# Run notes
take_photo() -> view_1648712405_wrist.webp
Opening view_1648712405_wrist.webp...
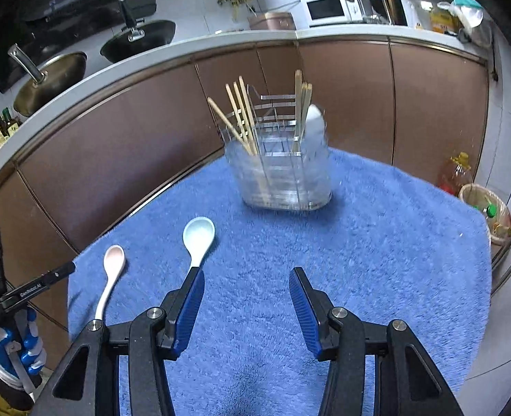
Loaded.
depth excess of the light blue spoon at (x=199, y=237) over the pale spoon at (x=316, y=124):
70 millimetres.
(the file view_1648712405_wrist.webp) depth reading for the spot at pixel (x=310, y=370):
140 millimetres.
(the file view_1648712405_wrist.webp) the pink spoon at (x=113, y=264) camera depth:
283 millimetres.
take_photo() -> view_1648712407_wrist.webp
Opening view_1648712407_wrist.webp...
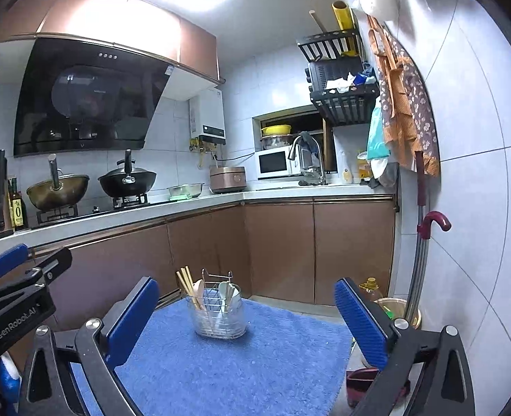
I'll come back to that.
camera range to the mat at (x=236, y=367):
363 millimetres.
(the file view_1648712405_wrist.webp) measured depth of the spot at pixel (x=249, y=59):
639 millimetres.
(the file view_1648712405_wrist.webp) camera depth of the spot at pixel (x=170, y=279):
258 millimetres.
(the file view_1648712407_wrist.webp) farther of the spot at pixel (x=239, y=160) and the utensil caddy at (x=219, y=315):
The spot at pixel (x=239, y=160).
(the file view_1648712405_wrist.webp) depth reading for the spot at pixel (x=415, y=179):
283 millimetres.
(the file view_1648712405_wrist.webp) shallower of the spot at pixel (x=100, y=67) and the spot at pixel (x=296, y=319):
The spot at pixel (x=296, y=319).
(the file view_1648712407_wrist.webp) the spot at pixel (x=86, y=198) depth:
929 millimetres.
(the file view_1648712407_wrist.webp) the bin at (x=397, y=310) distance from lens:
732 millimetres.
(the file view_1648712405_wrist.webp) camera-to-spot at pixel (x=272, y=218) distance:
307 millimetres.
